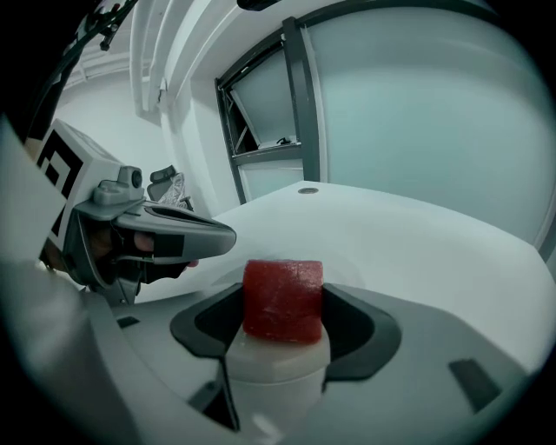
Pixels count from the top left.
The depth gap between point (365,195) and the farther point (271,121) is 70.8 cm.
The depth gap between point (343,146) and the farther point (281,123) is 36.4 cm.
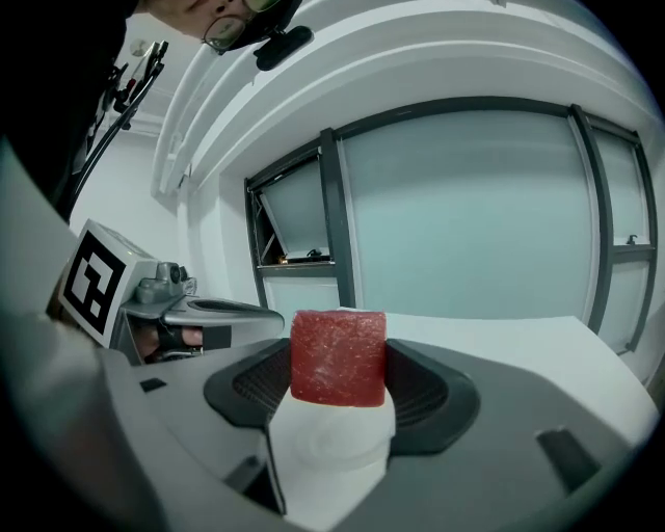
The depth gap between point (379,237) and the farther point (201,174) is 34.8 cm.
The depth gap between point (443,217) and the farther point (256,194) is 63.3 cm.
